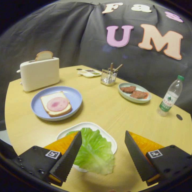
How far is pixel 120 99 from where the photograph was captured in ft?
1.385

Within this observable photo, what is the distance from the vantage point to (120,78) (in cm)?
77.0

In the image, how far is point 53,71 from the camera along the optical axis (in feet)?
1.368

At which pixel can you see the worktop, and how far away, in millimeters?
(106, 109), 353 millimeters

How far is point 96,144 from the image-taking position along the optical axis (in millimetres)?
201

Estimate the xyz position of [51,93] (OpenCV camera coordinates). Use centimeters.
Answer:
(-21.1, -1.4, 37.4)

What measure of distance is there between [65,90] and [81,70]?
0.386 meters

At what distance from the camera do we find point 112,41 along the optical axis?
2.174 ft

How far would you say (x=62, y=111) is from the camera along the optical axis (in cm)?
27.8

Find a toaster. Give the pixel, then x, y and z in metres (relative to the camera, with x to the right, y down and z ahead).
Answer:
(39, 74), at (-0.286, -0.127, 0.362)

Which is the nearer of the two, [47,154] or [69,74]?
[47,154]

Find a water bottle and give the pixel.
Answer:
(171,96)

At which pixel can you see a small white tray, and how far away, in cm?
[109, 138], 22.6 cm

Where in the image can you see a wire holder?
[108, 77]

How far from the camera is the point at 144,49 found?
0.512 meters

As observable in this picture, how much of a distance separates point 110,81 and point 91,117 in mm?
306

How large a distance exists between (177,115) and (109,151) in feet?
1.419

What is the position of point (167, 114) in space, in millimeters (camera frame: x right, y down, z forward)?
(353, 105, 319)

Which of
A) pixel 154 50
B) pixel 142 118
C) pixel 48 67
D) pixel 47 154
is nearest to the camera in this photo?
pixel 47 154

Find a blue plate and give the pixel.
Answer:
(74, 97)

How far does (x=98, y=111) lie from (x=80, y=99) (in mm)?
89

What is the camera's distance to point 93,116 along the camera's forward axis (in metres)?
0.316

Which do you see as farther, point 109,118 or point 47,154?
point 109,118
